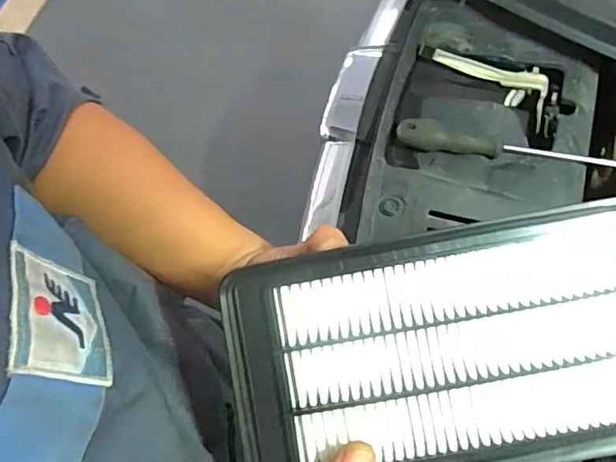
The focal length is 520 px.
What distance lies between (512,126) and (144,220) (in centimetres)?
38.2

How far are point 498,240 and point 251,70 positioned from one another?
1.564m

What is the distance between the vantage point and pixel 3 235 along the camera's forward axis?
0.258 metres

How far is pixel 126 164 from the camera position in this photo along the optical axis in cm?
39.3

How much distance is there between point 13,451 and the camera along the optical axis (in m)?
0.244

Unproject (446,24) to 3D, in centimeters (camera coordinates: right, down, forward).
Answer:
(17.1, -25.5, 60.9)

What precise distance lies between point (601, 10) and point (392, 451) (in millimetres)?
459

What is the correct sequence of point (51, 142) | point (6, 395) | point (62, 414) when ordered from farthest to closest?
point (51, 142) > point (62, 414) > point (6, 395)

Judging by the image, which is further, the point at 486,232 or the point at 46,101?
the point at 46,101

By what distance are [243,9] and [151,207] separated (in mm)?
1619

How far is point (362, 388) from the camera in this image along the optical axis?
0.974 ft

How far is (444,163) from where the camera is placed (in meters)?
0.550

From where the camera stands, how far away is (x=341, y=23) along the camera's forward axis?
1.793 metres

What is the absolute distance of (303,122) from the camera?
1689 mm

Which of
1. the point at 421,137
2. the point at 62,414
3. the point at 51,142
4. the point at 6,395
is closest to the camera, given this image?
the point at 6,395

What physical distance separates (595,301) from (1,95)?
34.9cm

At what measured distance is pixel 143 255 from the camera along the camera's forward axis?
391 mm

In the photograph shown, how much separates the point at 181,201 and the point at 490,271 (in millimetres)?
230

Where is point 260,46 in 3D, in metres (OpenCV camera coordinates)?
(-0.154, -0.623, 1.734)

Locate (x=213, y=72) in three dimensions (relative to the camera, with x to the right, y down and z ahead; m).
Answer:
(-0.305, -0.529, 1.736)

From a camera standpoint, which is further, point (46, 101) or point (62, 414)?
point (46, 101)

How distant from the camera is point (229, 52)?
174.0 cm

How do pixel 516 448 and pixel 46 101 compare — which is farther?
pixel 46 101
